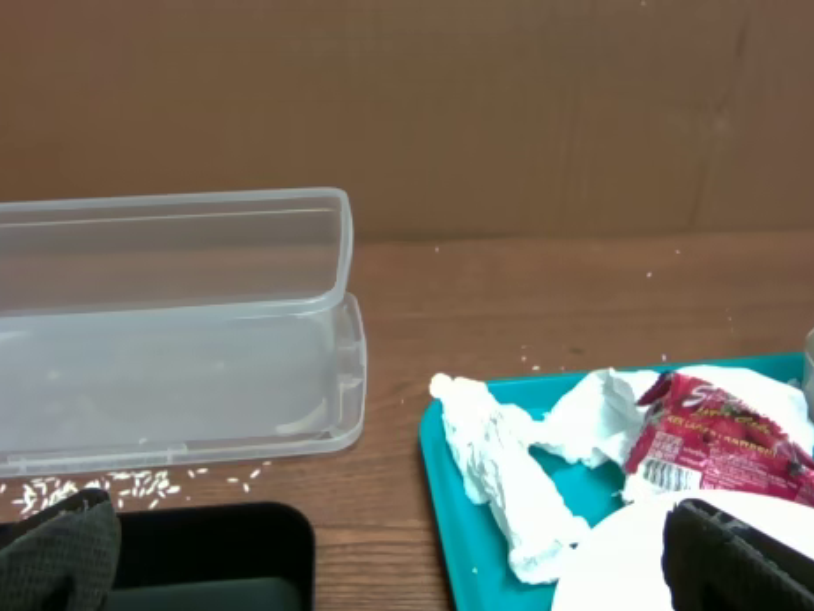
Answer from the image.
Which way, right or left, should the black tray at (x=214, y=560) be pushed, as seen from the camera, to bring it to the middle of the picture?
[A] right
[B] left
A
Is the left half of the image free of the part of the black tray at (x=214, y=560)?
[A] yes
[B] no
B
